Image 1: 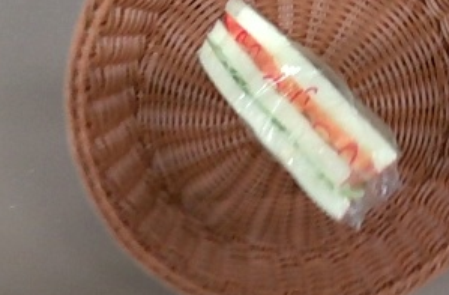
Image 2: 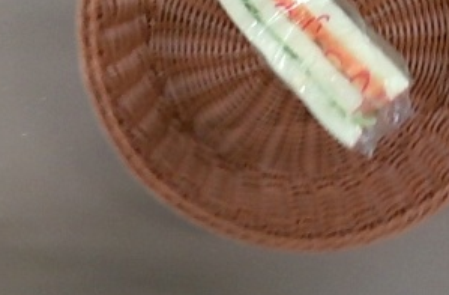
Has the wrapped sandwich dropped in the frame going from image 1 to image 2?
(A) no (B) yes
(A) no
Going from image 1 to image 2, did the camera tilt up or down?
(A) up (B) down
(B) down
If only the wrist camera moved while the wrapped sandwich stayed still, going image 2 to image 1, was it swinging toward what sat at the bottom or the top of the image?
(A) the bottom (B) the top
(B) the top
